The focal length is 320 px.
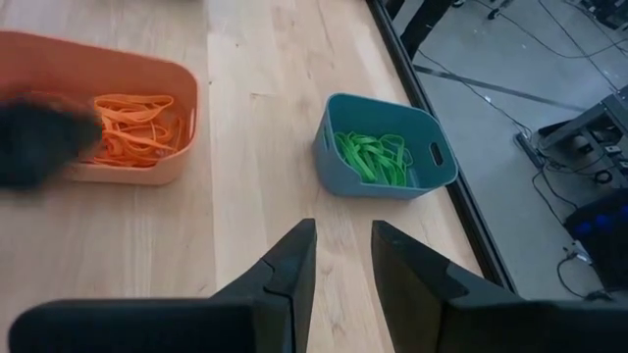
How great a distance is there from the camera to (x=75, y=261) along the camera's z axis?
227 millimetres

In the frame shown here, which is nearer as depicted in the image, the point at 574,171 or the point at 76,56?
the point at 76,56

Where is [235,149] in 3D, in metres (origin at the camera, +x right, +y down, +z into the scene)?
(-0.082, -0.030, 0.328)

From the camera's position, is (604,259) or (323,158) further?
(604,259)

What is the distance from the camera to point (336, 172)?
0.313 meters

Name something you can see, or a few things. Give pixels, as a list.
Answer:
- orange basket [108,124]

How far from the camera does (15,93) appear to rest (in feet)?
0.833

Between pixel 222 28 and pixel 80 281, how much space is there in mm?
333

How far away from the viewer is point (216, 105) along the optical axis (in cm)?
34.8

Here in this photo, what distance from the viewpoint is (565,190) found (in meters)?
2.144

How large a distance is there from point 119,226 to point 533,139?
2.745 meters

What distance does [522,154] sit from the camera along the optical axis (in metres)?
2.187

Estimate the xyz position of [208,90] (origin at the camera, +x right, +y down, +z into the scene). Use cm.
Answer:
(-12.0, -9.8, 35.4)

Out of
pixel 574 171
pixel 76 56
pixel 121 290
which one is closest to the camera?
pixel 121 290

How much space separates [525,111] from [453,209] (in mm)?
2682

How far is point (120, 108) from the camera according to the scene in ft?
0.914

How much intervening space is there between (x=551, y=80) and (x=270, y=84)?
3719 millimetres

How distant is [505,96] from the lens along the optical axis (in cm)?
255.7
